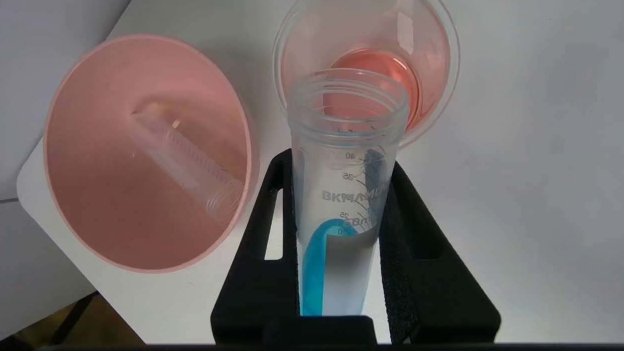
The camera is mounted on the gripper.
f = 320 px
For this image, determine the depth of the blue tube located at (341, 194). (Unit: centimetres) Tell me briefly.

About 9.6 centimeters.

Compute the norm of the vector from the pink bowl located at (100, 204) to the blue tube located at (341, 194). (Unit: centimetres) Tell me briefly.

About 21.3 centimeters.

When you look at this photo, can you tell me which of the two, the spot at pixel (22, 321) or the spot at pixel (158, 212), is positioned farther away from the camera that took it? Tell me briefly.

Farther: the spot at pixel (22, 321)

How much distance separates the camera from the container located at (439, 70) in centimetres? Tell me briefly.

Around 23.3 centimeters.

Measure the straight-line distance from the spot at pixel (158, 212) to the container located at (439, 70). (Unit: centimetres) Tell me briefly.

About 24.0 centimeters, straight-line.

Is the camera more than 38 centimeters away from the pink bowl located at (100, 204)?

Nope.

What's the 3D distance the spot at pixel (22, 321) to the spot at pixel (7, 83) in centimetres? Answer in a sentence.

It's about 52.8 centimeters.

